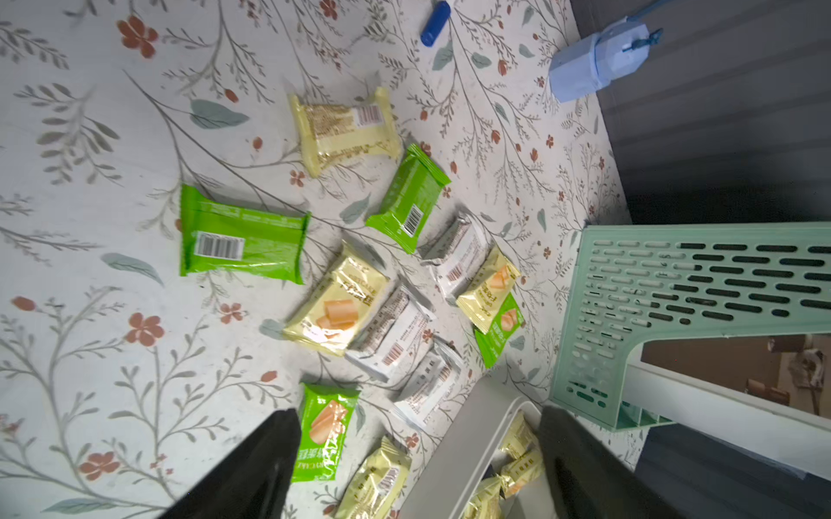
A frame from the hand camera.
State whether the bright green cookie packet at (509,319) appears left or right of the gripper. right
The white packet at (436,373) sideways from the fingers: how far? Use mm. right 22 millimetres
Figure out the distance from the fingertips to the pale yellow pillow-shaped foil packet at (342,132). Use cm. 19.7 centimetres
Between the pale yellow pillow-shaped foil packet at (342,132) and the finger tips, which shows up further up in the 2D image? the pale yellow pillow-shaped foil packet at (342,132)
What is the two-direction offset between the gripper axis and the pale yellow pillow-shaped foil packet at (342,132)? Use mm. left 55 millimetres, then up 69 millimetres
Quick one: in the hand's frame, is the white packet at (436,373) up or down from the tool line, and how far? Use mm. down 141 millimetres
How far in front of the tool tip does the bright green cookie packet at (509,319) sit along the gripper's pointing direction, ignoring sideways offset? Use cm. 22.4 centimetres
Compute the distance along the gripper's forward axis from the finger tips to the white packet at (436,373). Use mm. 151 millimetres
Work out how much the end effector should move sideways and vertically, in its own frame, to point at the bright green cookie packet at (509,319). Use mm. right 116 millimetres, then down 135 millimetres
